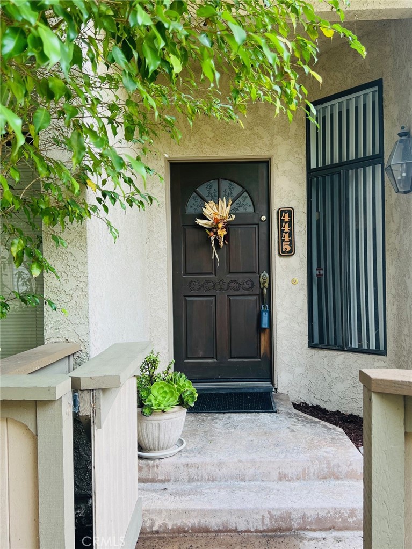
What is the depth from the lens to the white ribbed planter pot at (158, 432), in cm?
227.5
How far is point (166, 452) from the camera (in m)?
2.301
